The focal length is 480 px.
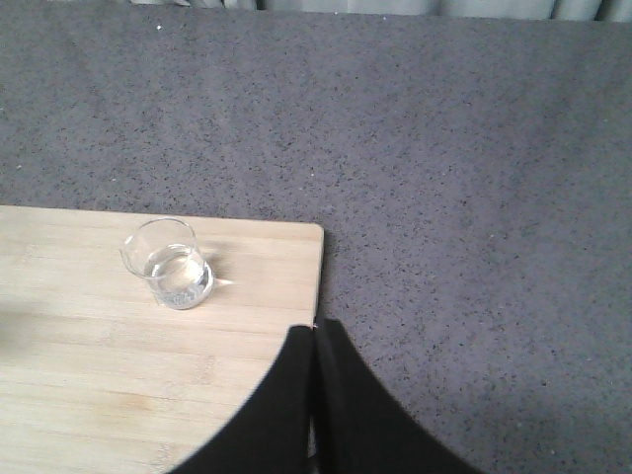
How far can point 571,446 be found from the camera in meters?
0.317

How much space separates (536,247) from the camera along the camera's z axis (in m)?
0.398

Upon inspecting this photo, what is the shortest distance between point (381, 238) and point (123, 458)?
9.68 inches

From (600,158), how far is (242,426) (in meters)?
0.467

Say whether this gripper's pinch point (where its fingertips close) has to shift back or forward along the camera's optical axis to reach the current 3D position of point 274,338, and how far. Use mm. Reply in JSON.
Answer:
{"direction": "forward", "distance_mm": 232}

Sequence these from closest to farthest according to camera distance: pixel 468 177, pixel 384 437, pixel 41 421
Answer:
pixel 384 437 → pixel 41 421 → pixel 468 177

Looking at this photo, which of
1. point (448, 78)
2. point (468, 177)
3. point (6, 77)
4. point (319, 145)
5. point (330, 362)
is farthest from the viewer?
point (6, 77)

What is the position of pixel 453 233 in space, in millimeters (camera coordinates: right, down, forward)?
(114, 6, 409)

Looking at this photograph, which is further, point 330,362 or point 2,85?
point 2,85

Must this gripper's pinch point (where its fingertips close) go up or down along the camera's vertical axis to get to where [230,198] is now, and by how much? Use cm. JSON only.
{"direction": "up", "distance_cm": 5.7}

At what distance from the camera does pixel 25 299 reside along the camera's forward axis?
0.377 metres

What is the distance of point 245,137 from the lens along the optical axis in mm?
484

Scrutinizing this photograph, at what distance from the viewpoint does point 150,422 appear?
0.322m

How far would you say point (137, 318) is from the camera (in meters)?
0.364

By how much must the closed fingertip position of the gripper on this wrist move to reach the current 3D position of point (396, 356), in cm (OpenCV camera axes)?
(5.6, 6.4, 23.8)

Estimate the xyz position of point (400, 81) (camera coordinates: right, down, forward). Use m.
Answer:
(0.086, -0.154, 0.516)

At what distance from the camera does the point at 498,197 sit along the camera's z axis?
1.402ft

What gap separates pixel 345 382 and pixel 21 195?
1.551 ft

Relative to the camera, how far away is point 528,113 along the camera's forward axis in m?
0.480

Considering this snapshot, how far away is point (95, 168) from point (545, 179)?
16.60 inches

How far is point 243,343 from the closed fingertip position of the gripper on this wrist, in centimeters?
24.3

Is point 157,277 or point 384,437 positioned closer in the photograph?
point 384,437

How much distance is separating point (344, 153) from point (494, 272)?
17.6 centimetres

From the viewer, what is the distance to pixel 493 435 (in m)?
0.323

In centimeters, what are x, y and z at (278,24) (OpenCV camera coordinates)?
(-4.8, -24.2, 58.1)

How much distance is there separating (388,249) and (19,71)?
47.2cm
